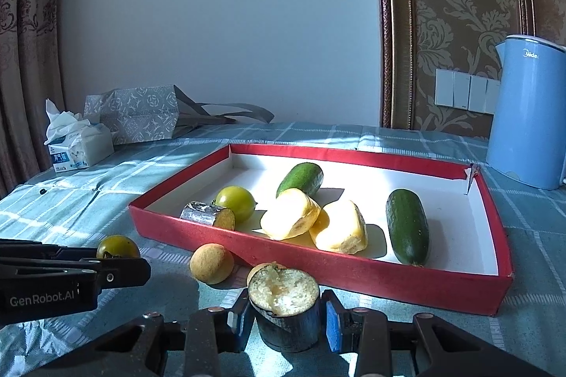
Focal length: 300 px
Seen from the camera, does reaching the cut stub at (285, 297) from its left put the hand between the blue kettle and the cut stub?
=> no
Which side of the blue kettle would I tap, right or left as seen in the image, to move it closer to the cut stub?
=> right
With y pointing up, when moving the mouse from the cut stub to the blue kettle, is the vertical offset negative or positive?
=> positive
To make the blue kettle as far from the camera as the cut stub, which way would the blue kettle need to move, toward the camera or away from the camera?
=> toward the camera
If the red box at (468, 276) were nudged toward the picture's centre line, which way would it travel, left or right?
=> left
